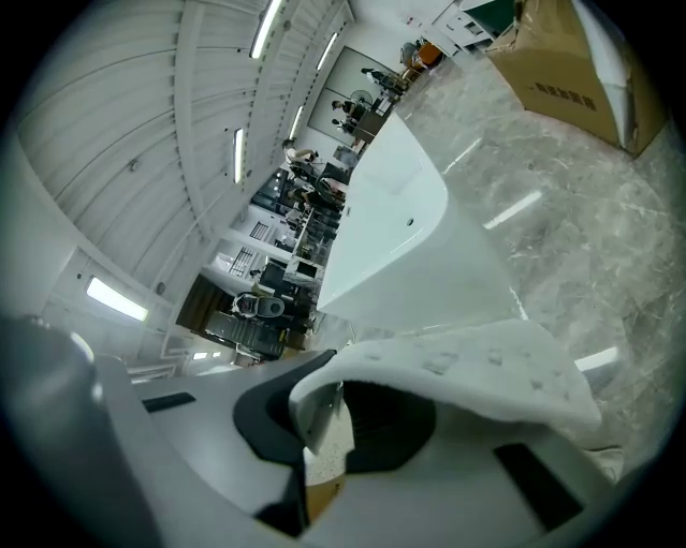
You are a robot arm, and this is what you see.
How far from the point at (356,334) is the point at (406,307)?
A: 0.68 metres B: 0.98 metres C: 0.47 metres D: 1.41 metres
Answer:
B
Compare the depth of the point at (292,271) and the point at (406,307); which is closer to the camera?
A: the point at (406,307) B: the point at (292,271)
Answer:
A
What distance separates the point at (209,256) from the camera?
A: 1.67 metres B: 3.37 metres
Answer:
B
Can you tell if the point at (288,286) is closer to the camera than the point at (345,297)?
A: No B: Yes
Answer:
A
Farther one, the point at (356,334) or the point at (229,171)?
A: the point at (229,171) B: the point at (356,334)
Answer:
A
